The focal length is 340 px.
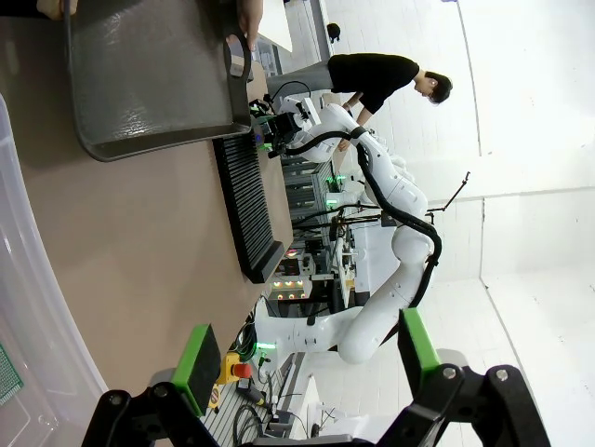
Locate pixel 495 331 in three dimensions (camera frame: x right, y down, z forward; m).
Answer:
(2.356, 1.228, 3.393)

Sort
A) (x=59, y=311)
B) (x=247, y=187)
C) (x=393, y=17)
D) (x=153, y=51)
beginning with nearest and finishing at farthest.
1. (x=59, y=311)
2. (x=153, y=51)
3. (x=247, y=187)
4. (x=393, y=17)

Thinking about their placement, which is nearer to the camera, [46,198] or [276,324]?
[46,198]

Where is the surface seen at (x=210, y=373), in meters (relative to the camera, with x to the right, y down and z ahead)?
(-0.038, 0.064, 0.135)

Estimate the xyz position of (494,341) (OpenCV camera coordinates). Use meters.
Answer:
(2.262, 1.297, 3.272)

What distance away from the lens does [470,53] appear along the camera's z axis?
343.7 cm

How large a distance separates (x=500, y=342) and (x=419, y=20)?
13.034 ft

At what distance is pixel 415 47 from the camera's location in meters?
3.579

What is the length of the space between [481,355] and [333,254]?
2.180 metres

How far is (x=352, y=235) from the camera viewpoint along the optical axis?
109.40 inches

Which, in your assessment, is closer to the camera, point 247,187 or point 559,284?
point 247,187

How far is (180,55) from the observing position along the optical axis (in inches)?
17.43

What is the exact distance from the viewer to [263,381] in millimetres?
1040

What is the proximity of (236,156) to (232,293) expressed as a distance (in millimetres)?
289

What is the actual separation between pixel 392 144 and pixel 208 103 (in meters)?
3.915

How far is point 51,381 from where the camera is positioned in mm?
230

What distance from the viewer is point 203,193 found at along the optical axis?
601 mm

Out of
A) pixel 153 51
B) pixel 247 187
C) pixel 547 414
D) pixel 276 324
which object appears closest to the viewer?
pixel 153 51

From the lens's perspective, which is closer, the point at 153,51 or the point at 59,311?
the point at 59,311

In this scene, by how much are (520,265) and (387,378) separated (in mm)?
2730

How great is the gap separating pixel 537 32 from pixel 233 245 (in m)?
4.807

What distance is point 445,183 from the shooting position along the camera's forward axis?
411.9 centimetres

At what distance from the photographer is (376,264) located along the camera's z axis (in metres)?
2.713
